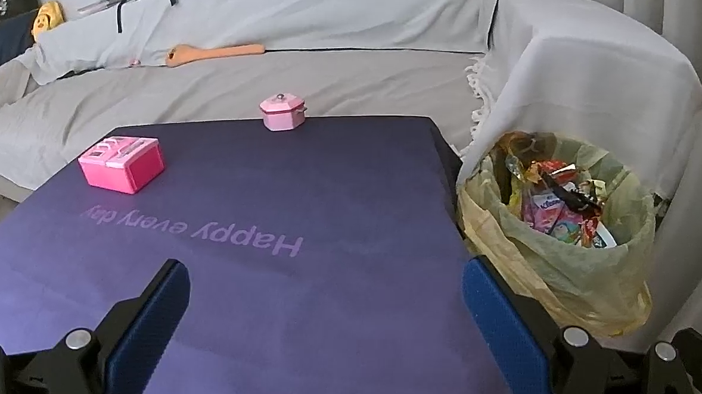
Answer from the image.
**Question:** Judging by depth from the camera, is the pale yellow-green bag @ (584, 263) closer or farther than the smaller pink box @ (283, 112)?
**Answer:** closer

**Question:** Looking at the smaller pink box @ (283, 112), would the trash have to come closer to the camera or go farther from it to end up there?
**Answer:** farther

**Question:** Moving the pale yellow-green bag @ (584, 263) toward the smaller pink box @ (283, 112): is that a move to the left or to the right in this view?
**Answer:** left

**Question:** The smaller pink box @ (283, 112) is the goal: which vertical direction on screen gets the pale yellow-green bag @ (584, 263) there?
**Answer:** up

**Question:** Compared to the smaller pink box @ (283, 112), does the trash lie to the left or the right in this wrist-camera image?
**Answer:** right

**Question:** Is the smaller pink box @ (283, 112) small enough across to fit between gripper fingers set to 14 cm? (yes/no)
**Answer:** yes

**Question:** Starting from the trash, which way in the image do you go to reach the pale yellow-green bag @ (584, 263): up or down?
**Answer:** down

